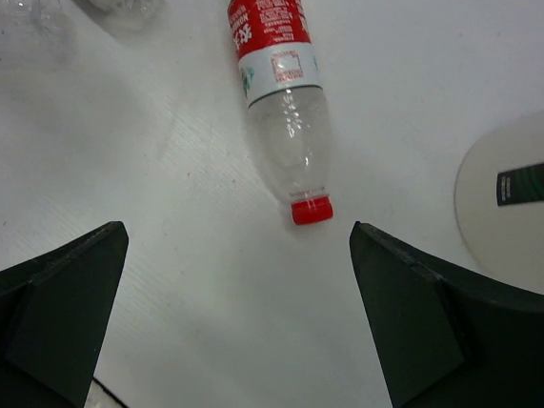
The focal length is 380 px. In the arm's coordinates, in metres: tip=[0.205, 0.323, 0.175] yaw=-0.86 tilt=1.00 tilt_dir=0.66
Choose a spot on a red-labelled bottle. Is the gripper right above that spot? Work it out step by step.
Red-labelled bottle: pixel (279, 93)
Going straight down, the gripper lands at: (221, 230)
Gap right in the picture ≈ 0.041 m
Gap up in the picture ≈ 0.099 m
Picture right, in the arm's axes = (cos(yaw), sin(yaw)) = (cos(-0.86), sin(-0.86)) = (0.652, -0.758)
Picture up, in the arm's axes = (-sin(yaw), cos(yaw)) = (0.758, 0.652)
Move = gap right × picture right + gap up × picture up = 0.041 × (0.652, -0.758) + 0.099 × (0.758, 0.652) = (0.102, 0.033) m
New position = tip + move = (0.205, 0.323) + (0.102, 0.033) = (0.307, 0.356) m
Distance to move = √(0.102² + 0.033²) = 0.107 m
Lined up (within 0.02 m)? 0.107 ≥ 0.02, so no
